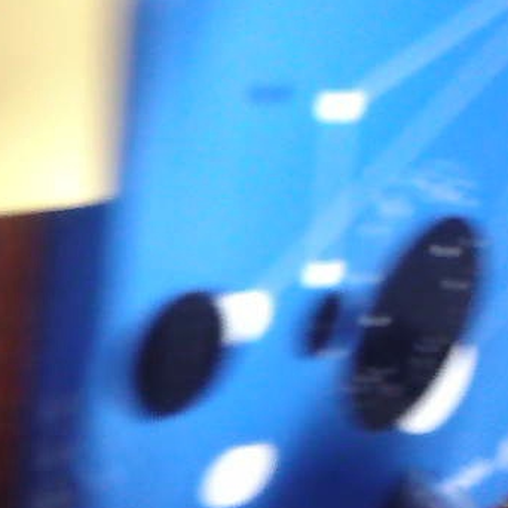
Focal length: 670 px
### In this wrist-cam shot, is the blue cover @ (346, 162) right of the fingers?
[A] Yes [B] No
A

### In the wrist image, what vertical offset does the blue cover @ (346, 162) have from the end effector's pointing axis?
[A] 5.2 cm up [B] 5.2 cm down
A

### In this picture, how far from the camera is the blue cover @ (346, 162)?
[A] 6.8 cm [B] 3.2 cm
A

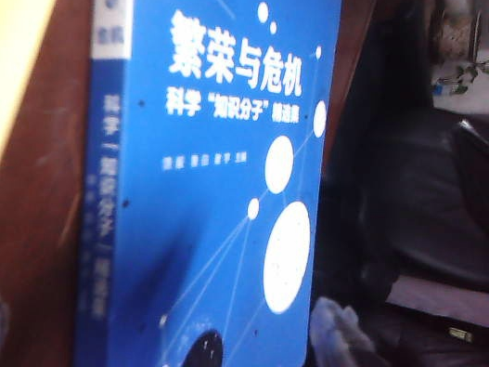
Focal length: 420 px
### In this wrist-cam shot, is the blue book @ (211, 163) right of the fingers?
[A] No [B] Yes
B

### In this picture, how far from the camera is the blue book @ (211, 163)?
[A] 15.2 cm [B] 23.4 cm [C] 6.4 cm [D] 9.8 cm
A

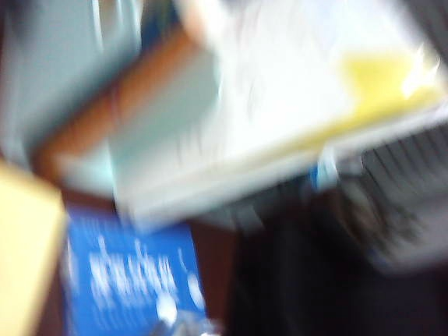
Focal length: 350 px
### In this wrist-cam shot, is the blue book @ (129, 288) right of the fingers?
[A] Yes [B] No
B

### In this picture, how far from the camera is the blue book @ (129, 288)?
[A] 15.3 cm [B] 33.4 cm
B

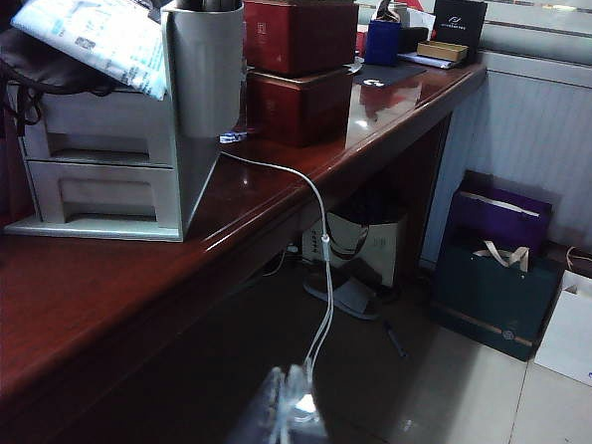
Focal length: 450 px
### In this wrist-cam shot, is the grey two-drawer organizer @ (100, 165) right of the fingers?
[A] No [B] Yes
A

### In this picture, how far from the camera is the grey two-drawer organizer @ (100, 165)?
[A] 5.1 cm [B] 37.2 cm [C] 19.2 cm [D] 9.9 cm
B

